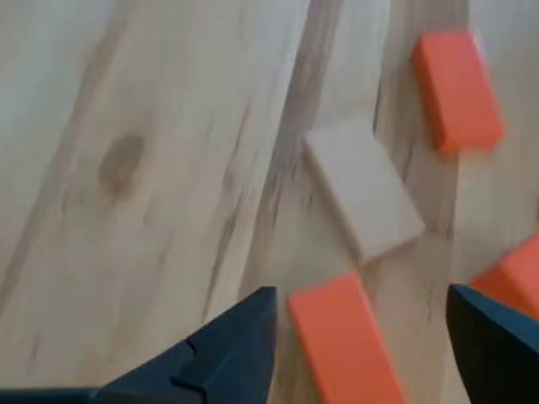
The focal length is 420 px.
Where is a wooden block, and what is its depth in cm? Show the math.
Location: (364, 192)
Edge pixels: (330, 126), (394, 248)
Span in pixels = sqrt((394 - 330)^2 + (248 - 126)^2) = 138 px
Real span ≈ 6.1 cm
Distance from the camera = focal length * real span / span in pixels = 420 * 6.1 / 138 = 18.6 cm
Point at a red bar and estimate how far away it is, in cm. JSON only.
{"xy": [349, 362], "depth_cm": 15.3}
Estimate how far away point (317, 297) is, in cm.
15.9
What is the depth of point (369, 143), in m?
0.184
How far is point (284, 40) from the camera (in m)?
0.215
